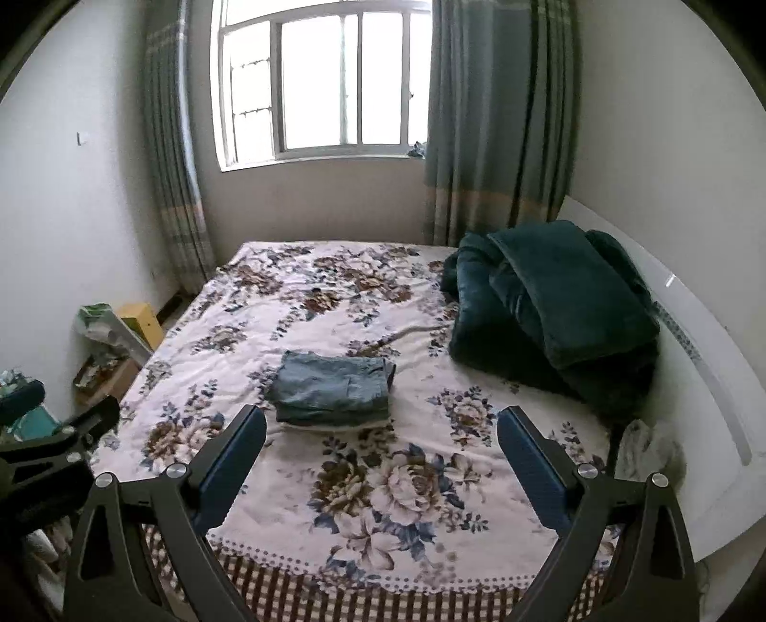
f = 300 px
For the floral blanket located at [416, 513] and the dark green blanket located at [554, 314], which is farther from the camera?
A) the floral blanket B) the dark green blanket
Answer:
B)
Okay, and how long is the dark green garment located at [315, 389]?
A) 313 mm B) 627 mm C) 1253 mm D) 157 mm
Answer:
A)
